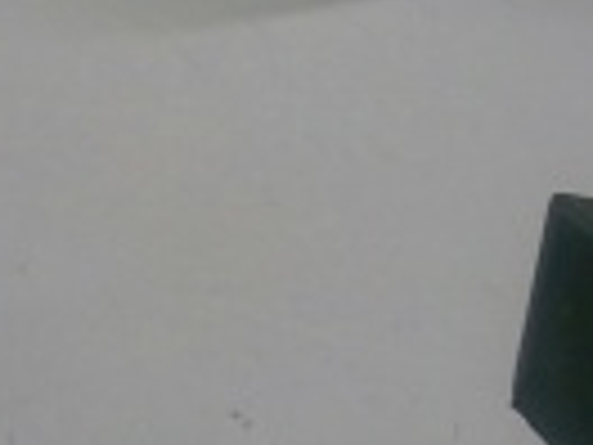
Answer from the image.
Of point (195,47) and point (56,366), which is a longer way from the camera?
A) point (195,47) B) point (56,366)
A
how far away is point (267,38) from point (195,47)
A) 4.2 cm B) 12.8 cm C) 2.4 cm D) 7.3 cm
C
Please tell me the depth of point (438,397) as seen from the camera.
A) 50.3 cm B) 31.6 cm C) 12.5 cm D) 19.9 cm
D
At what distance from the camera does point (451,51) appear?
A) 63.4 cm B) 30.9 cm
B
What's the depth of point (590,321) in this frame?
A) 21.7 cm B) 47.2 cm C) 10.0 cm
C
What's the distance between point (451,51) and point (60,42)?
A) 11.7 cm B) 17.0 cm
A
